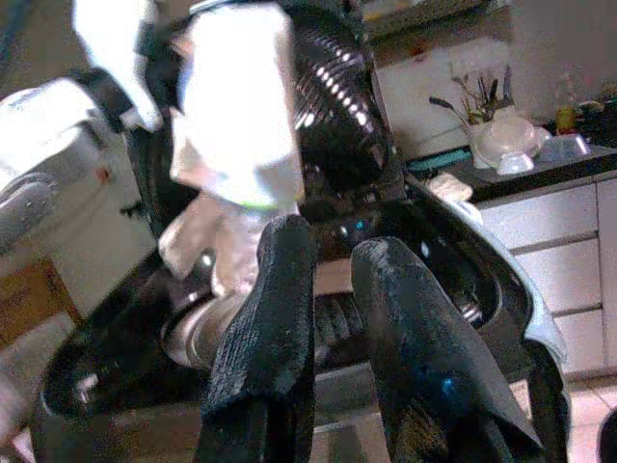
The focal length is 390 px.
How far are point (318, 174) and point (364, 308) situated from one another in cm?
63.7

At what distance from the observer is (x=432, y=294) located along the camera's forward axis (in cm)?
7.3

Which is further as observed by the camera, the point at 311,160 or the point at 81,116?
the point at 311,160

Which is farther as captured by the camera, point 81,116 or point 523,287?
point 523,287

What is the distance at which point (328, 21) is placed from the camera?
69.4cm

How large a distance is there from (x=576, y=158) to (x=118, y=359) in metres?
1.37

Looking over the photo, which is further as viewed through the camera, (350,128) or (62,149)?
(350,128)

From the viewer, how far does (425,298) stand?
2.80 inches

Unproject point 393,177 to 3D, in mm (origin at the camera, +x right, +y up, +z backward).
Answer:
(158, 92, -726)

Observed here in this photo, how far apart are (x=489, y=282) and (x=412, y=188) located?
0.31m

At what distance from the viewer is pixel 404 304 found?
0.230 feet

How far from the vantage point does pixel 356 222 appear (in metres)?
0.74

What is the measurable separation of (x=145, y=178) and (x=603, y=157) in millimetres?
1245

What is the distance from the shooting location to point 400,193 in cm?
73.3

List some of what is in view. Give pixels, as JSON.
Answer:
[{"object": "hanging cloth", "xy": [236, 106]}]

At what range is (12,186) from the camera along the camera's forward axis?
24.8cm

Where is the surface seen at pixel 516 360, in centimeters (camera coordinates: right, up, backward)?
(19.1, -12.3, -35.6)

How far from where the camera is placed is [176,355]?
57.8 centimetres
